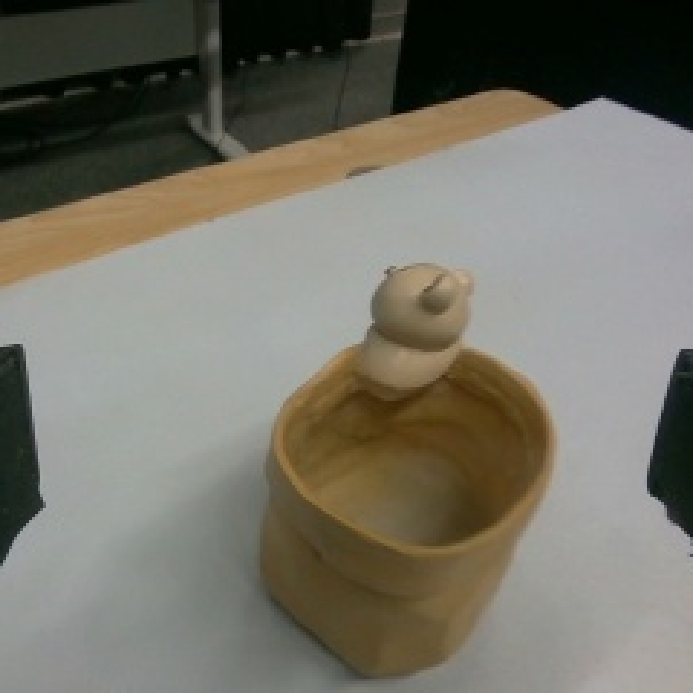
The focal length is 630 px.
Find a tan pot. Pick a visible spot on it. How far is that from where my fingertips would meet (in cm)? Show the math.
Where the fingertips would meet: pixel (336, 389), depth ≈ 11.4 cm
Tan pot: pixel (408, 480), depth ≈ 22.8 cm
Ahead = object depth − fingertip depth = 22.8 − 11.4 = 11.4 cm
Right of the fingertips ≈ 3.6 cm
Down from the fingertips ≈ 4.1 cm
Distance = √(ahead² + right² + down²) = √(11.4² + 3.6² + 4.1²) = 12.6 cm
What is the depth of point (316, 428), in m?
0.191
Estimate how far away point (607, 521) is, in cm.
23.8
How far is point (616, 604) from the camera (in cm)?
21.4
